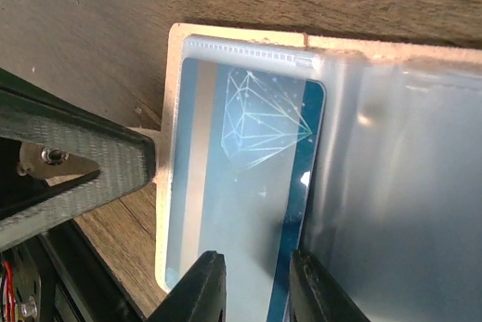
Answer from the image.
Operator: Along the gripper's pointing direction, how far is the fingertip plane from the blue credit card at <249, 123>? Roughly is fine.
Robot: That'd be 2 centimeters.
Operator: The thin blue strip at <313, 98>: nearer than 2.7 centimeters to the end effector's fingertips? Answer yes or no.
Robot: No.
Operator: Is the gripper lined up with the blue credit card to within 1.9 centimeters? Answer yes or no.
Robot: No.
